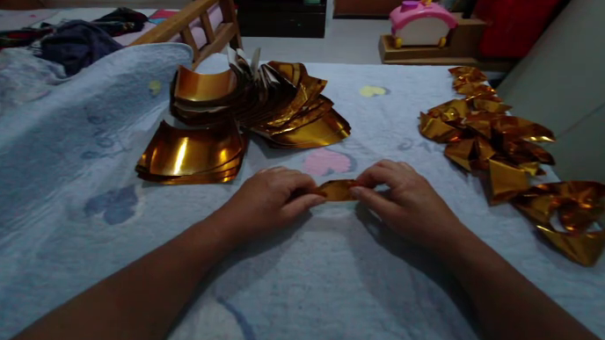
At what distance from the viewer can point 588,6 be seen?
658 mm

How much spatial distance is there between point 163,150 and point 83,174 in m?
0.170

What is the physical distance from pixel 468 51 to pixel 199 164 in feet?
4.076

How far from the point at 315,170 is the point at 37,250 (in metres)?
0.349

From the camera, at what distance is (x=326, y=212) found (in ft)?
1.220

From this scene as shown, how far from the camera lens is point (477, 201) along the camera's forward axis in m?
0.381

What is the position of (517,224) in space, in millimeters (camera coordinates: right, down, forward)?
(256, 81, 367)

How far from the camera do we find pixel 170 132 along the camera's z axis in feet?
1.290

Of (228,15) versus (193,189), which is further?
(228,15)

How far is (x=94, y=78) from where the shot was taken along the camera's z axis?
418 mm

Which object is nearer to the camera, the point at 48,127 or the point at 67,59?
the point at 48,127

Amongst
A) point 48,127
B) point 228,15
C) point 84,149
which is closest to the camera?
point 48,127

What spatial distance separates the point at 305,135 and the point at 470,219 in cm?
25.2

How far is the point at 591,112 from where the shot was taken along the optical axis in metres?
0.775

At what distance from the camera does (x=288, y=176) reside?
321mm

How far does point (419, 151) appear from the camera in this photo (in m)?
0.426

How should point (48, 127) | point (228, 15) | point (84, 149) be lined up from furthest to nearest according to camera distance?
point (228, 15)
point (84, 149)
point (48, 127)

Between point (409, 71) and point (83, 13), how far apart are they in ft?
4.254

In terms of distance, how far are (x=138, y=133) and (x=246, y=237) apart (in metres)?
0.402

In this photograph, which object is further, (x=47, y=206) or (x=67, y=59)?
(x=67, y=59)

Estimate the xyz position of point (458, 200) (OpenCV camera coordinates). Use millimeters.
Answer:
(198, 47, 379)

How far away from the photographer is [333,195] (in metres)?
0.358

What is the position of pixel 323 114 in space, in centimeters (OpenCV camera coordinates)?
(3.6, -12.2, 44.7)
